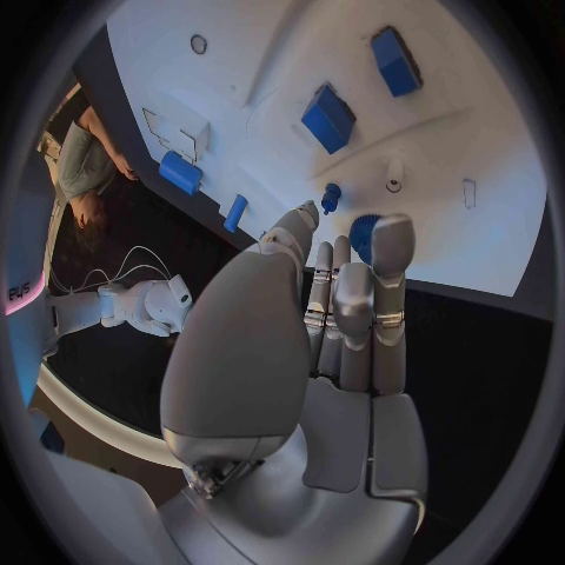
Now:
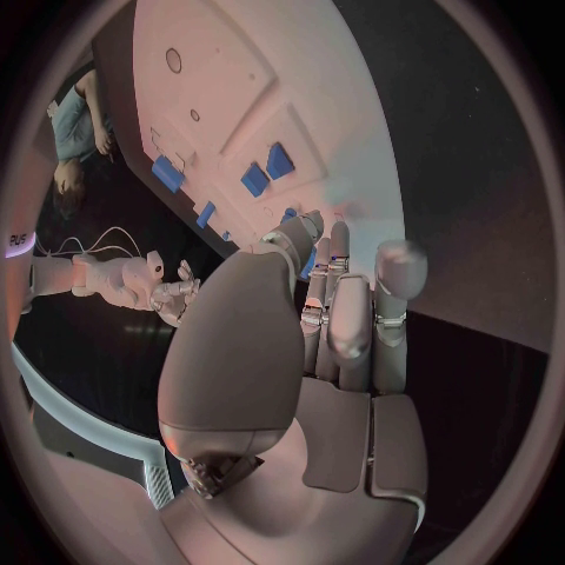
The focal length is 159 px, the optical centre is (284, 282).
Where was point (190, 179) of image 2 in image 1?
[208, 172]
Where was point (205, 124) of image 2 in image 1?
[217, 54]
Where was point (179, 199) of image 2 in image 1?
[201, 204]
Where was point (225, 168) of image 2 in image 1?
[258, 131]
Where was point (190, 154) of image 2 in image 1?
[201, 129]
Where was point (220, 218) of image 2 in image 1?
[255, 215]
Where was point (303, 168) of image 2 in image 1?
[431, 89]
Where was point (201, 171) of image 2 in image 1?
[222, 152]
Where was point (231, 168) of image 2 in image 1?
[269, 126]
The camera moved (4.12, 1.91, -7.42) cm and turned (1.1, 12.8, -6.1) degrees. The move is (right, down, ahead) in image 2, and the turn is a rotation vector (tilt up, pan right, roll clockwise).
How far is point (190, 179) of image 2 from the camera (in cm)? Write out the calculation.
Same point in image 1: (208, 172)
Lens distortion: too large to triangulate
Depth: about 24.1 cm
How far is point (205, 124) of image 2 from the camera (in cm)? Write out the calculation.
Same point in image 1: (217, 54)
Lens distortion: too large to triangulate
Depth: about 11.5 cm
